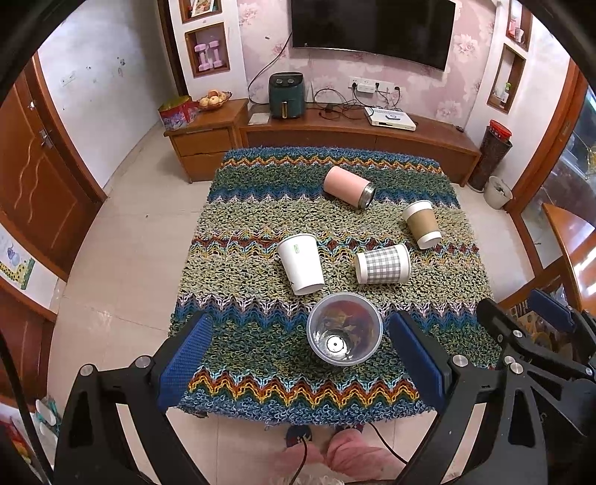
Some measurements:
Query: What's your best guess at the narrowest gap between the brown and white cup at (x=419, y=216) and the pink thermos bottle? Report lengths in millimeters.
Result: approx. 71 millimetres
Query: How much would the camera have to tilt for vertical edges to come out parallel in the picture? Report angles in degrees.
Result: approx. 57°
